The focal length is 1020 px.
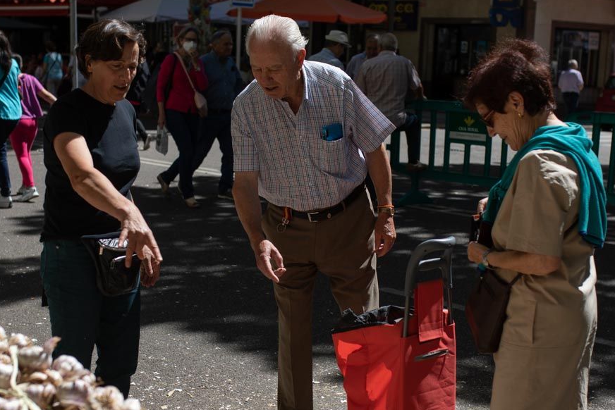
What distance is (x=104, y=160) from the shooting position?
3.72 meters

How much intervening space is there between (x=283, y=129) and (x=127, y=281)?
3.16ft

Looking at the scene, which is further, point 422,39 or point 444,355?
point 422,39

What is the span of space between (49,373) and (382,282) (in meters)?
5.87

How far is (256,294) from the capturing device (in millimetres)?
7282

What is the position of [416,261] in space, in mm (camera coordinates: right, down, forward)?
(385, 201, 3595)

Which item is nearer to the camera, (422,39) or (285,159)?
(285,159)

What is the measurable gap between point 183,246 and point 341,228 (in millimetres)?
4768

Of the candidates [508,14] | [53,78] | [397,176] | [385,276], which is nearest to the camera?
[385,276]

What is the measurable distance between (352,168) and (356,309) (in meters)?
0.62

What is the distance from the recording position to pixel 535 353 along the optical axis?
3.14 metres

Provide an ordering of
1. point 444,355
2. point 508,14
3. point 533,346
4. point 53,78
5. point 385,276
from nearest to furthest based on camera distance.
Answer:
point 533,346
point 444,355
point 385,276
point 53,78
point 508,14

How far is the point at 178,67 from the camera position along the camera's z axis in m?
11.2

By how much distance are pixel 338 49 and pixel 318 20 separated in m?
7.32

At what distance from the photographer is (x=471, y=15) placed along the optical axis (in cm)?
3305

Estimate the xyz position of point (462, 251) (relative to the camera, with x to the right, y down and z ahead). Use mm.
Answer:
(1374, 417, 9032)

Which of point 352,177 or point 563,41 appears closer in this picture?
point 352,177

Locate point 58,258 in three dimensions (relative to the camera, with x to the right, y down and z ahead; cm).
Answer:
(-91, 20, 373)

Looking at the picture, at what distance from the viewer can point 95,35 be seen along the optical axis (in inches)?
141

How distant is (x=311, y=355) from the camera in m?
4.44

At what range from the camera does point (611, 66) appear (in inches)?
1390

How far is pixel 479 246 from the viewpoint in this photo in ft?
10.6

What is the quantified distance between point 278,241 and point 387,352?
0.90 meters
